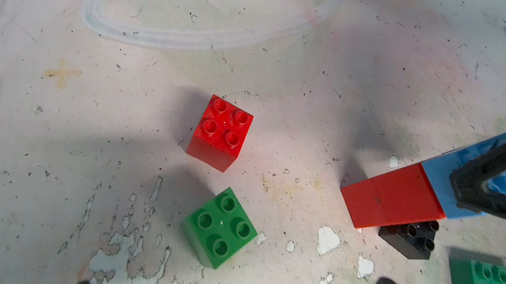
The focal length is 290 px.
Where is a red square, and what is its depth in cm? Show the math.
Location: (221, 132)
Opposite edges: (199, 123), (242, 145)
Span in the image = sqrt((242 - 199)^2 + (145 - 123)^2) = 48 px
Actual span ≈ 3.1 cm
Distance = focal length * actual span / span in the image = 290 * 3.1 / 48 = 18.7 cm
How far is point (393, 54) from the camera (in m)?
0.32
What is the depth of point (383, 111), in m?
0.28
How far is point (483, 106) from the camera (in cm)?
32.7
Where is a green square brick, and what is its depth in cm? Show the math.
Location: (218, 229)
Opposite edges: (202, 207), (235, 252)
Span in the image = sqrt((235 - 202)^2 + (252 - 207)^2) = 56 px
Actual span ≈ 3.0 cm
Distance = focal length * actual span / span in the image = 290 * 3.0 / 56 = 15.5 cm
